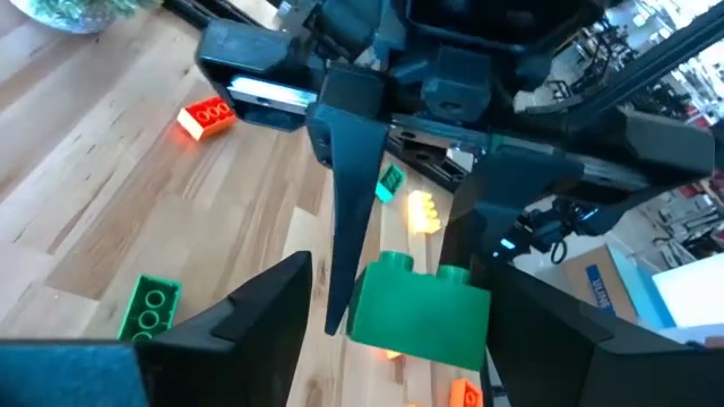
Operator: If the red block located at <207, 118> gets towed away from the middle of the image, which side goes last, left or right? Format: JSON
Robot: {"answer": "right"}
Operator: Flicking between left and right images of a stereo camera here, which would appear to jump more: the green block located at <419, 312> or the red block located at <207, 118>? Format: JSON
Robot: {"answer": "the green block"}
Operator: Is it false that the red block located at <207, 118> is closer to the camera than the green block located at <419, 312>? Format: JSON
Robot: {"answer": "yes"}
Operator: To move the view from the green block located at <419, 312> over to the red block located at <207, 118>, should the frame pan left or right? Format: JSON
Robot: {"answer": "left"}
